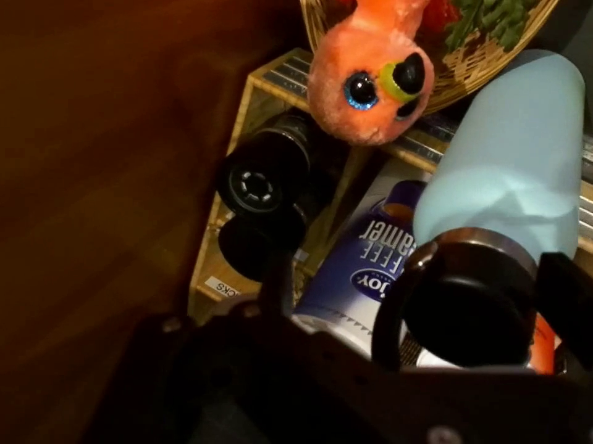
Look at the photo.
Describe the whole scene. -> A dimly lit wooden crate holds dark bottles with black tops, a blue and white creamer container and a pale blue bottle with a black lid. Above it, a pink plush bird with a big glittery eye hangs over the edge of a woven basket that also has some greenery in it. Dark gripper parts show along the bottom of the view, and a reddish-brown surface fills the left side.
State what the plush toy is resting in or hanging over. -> The plush bird is hanging over the edge of a woven basket.
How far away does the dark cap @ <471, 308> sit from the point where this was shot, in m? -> 0.147 m.
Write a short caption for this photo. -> A pink plush bird peers out over a crate holding bottles and a coffee creamer container.
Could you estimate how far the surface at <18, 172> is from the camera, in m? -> 0.218 m.
